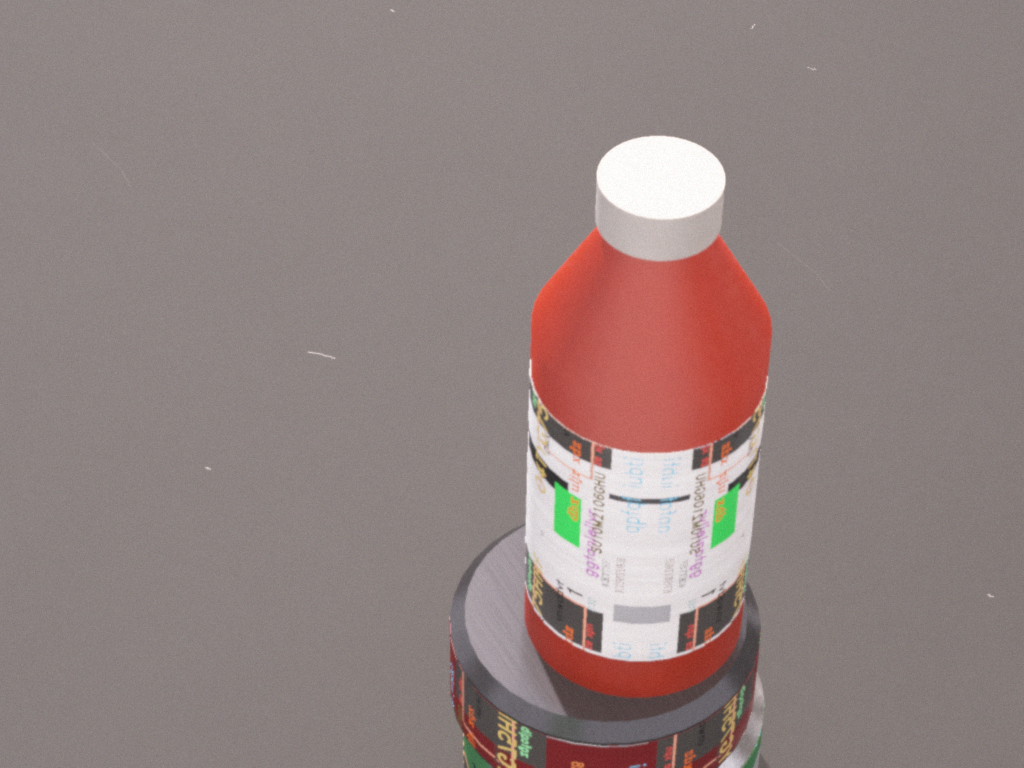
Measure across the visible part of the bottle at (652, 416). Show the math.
True size ≈ 5.8 cm
Opposite edges: (529, 413), (762, 420)
Size in the image = √((762 − 529)² + (420 − 413)²) = 233 px
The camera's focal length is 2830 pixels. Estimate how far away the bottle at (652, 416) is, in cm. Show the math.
Distance from the camera = focal length × true size ÷ size in the image = 2830 × 5.8 ÷ 233 = 70.4 cm
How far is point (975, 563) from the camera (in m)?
0.880
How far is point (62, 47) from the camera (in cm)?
106.2
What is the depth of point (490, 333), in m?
0.952
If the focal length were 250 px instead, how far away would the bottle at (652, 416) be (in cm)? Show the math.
Distance from the camera = focal length × true size ÷ size in the image = 250 × 5.8 ÷ 233 = 6.2 cm
